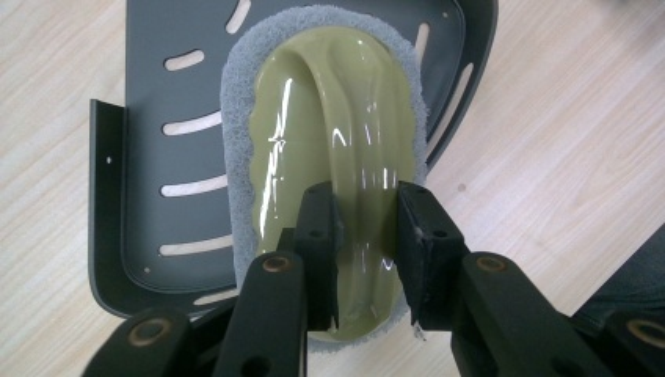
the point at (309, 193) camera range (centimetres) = 9
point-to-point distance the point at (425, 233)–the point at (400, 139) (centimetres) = 4
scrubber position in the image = (330, 142)
